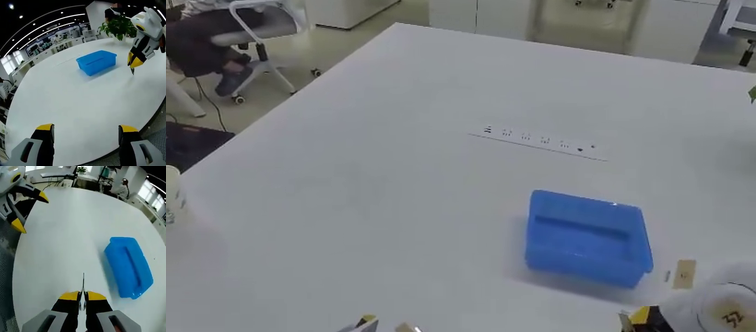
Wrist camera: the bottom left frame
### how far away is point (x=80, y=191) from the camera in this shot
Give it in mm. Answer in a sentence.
The camera is separated from point (x=80, y=191) by 499mm.

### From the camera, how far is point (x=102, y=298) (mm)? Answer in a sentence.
In this image, the depth of point (x=102, y=298) is roughly 80mm.

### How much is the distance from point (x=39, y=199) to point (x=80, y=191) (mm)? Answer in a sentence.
The estimated distance from point (x=80, y=191) to point (x=39, y=199) is 429mm.

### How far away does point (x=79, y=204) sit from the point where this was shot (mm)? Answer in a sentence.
From where the picture was taken, point (x=79, y=204) is about 372mm away.

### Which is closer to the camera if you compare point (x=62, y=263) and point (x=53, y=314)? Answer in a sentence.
Comparing point (x=62, y=263) with point (x=53, y=314), the nearer to the camera is point (x=53, y=314).

